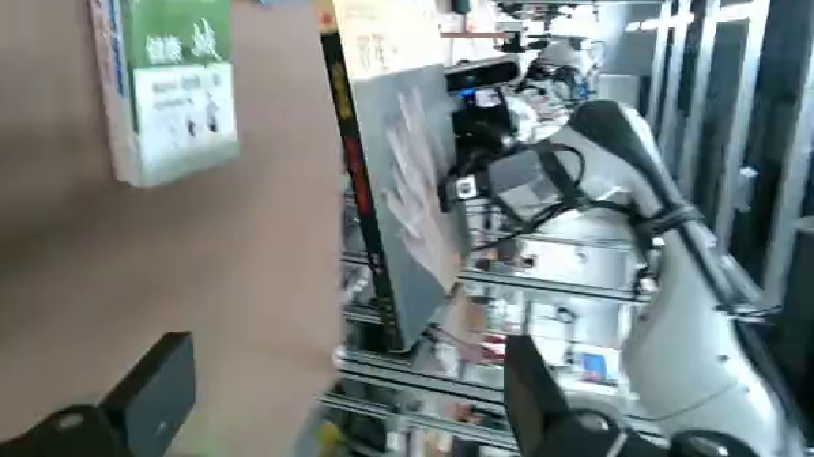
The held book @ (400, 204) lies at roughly 379 mm from the camera.
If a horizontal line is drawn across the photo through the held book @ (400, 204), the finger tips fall below it.
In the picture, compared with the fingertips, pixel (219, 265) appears higher.
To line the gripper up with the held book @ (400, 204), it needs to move 19 mm to the right.
